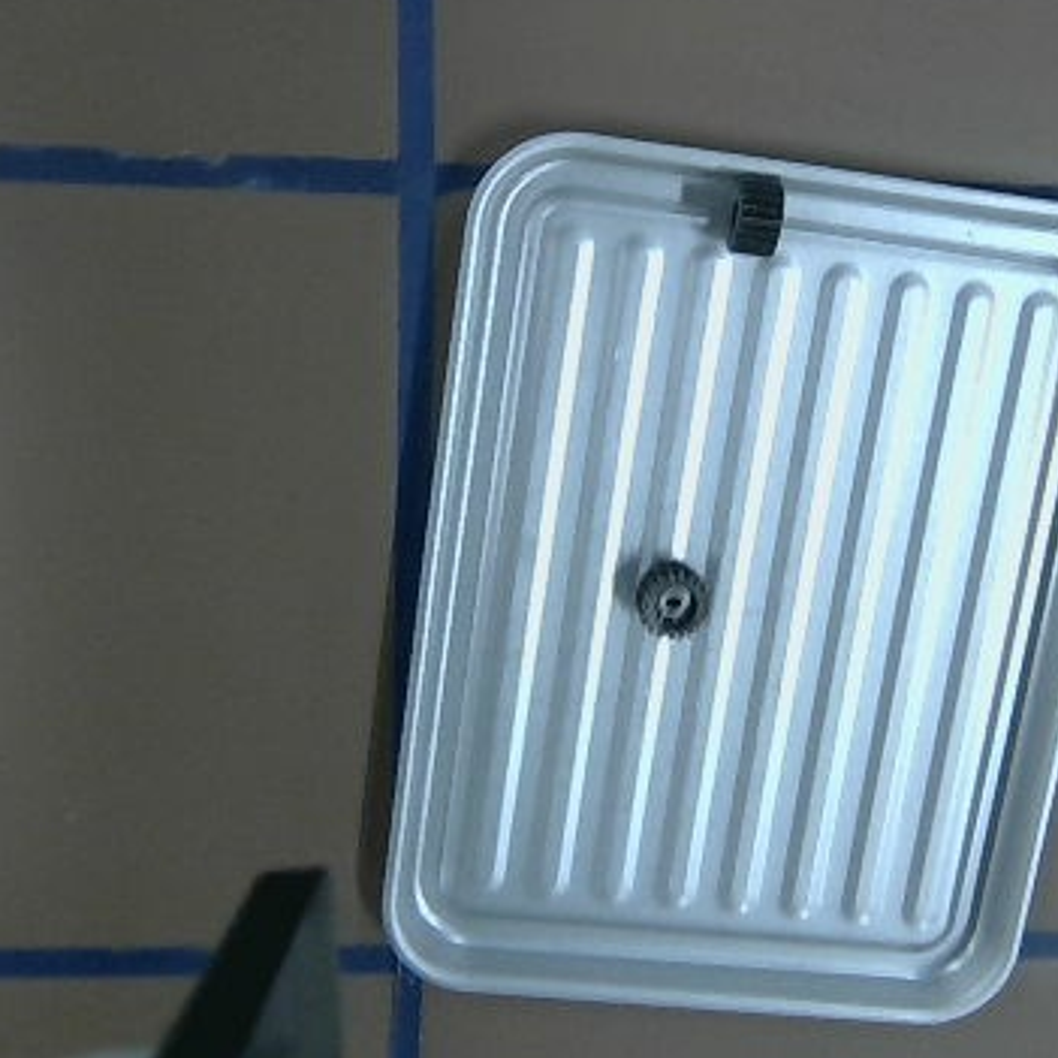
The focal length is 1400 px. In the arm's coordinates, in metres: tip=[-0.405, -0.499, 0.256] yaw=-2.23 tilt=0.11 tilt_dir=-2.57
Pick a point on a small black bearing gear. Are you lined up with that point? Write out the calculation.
Small black bearing gear: at (673, 598)
Spot straight below the gripper: (607, 470)
Gap right in the image ~ 0.018 m
Gap up in the image ~ -0.040 m
Image right, in the arm's axes = (cos(yaw), sin(yaw)) = (cos(-2.23), sin(-2.23)) = (-0.612, -0.790)
Image up, in the arm's axes = (-sin(yaw), cos(yaw)) = (0.790, -0.612)
Move = gap right * image right + gap up * image up = 0.018 * (-0.612, -0.790) + (-0.040) * (0.790, -0.612) = (-0.043, 0.010) m
Goal = tip + move = (-0.405, -0.499) + (-0.043, 0.010) = (-0.448, -0.489) m
Distance to move = sqrt((-0.043)**2 + 0.010**2) = 0.044 m
Lined up (within 0.02 m)? 0.044 >= 0.02, so no
